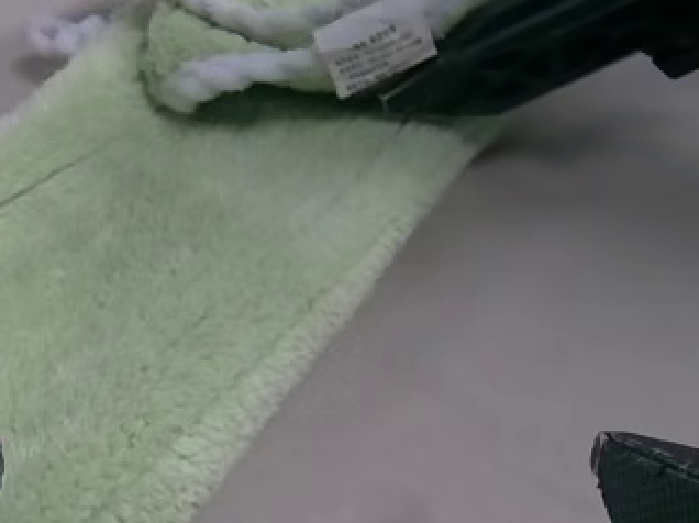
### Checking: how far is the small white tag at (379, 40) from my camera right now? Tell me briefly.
19.6 centimeters from the camera.

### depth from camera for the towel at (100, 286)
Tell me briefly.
17.2 centimeters from the camera.

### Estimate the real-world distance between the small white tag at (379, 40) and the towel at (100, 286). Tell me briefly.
Around 8.7 centimeters, point to point.

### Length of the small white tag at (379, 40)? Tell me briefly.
Maybe 2.4 centimeters.

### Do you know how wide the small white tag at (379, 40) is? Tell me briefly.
1.6 centimeters, roughly.

